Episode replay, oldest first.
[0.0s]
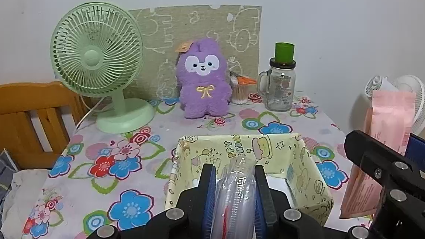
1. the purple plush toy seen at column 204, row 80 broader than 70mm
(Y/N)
Y.
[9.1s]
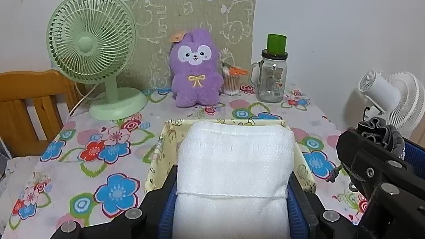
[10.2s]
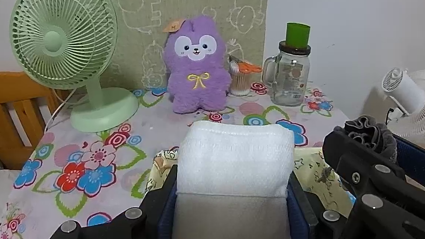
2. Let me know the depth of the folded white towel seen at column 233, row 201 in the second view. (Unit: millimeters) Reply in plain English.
The range from the camera to the folded white towel seen at column 233, row 201 in the second view is 87mm.
